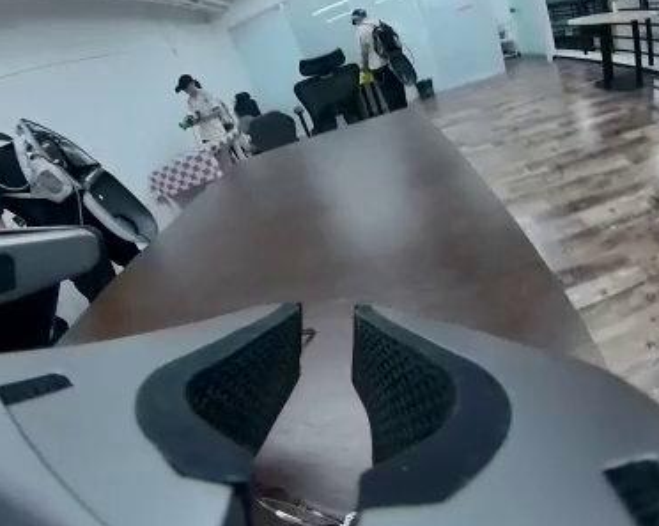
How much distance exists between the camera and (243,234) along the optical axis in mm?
511

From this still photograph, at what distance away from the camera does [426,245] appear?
32.2 centimetres

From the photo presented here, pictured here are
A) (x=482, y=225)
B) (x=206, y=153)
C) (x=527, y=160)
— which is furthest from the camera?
(x=206, y=153)

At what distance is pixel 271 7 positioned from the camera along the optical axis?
288.6 cm

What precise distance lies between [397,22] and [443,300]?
4595 mm

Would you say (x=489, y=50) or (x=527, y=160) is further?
(x=489, y=50)

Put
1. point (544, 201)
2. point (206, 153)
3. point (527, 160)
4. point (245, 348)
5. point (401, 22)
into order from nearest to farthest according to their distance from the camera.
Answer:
point (245, 348) → point (544, 201) → point (527, 160) → point (206, 153) → point (401, 22)

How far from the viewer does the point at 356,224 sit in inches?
16.07

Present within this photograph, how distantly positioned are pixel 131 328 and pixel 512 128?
2735 mm

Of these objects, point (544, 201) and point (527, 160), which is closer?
point (544, 201)

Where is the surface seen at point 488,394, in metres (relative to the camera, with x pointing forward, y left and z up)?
(0.061, -0.037, -0.034)

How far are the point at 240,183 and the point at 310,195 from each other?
0.36 metres

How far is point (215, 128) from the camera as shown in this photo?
233.4 cm

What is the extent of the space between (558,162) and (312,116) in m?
1.82

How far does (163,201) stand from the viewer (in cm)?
246.7

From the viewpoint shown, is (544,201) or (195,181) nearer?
(544,201)

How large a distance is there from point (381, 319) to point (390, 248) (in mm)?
249

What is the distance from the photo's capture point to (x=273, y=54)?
339.9 cm

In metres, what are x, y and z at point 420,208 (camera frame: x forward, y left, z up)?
(0.380, -0.136, 0.077)

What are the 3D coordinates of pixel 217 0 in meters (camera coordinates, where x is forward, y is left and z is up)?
(2.549, 1.781, 3.794)

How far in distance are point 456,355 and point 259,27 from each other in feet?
16.31

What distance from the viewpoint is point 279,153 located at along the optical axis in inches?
36.28

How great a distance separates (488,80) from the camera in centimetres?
309.8
